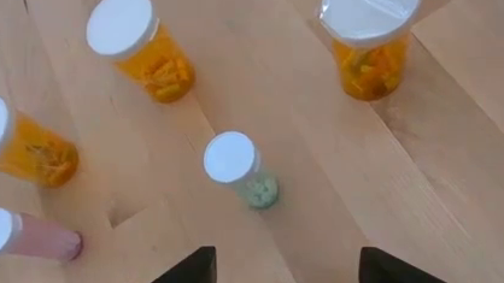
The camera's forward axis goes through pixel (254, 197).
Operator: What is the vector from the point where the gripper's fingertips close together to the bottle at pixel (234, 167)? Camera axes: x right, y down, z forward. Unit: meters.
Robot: (-0.019, -0.031, 0.077)
